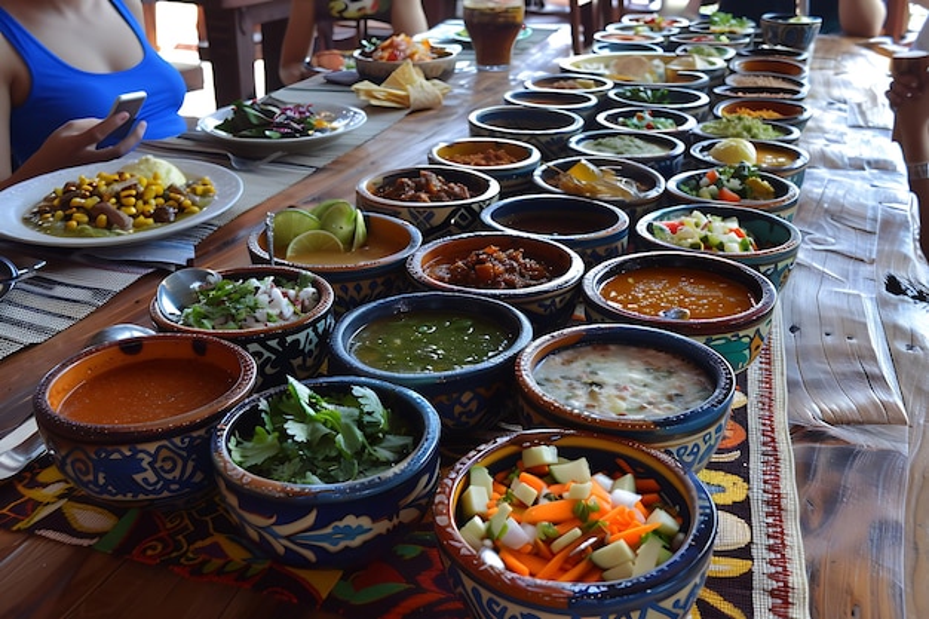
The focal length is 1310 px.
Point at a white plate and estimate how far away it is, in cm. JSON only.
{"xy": [290, 144], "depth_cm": 144.7}
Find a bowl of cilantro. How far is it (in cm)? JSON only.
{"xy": [328, 468], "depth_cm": 78.3}
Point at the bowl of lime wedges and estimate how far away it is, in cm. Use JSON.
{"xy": [340, 248], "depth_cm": 109.0}
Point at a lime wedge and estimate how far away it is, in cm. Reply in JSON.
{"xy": [312, 245], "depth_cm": 108.6}
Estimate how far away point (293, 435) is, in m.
0.786
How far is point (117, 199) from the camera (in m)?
1.201
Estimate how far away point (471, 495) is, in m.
0.765
